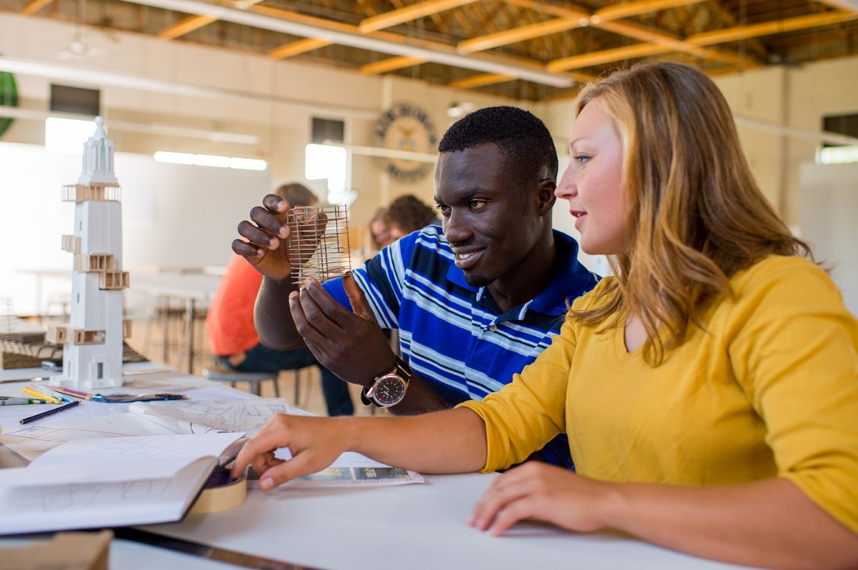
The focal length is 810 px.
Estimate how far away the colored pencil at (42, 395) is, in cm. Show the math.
Opposite edges: (22, 388), (62, 403)
Real size across the line of sight ≈ 8.4 cm
Size in the image = sqrt((62 - 22)^2 + (403 - 388)^2) = 43 px
Distance = focal length * real size / size in the image = 810 * 8.4 / 43 = 158.2 cm
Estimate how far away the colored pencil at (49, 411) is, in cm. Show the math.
Opposite edges: (19, 423), (80, 402)
Real size across the line of sight ≈ 11.7 cm
Size in the image = sqrt((80 - 19)^2 + (423 - 402)^2) = 65 px
Distance = focal length * real size / size in the image = 810 * 11.7 / 65 = 145.8 cm
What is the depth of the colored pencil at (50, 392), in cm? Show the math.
Opposite edges: (25, 386), (70, 401)
Real size across the line of sight ≈ 9.7 cm
Size in the image = sqrt((70 - 25)^2 + (401 - 386)^2) = 47 px
Distance = focal length * real size / size in the image = 810 * 9.7 / 47 = 167.2 cm
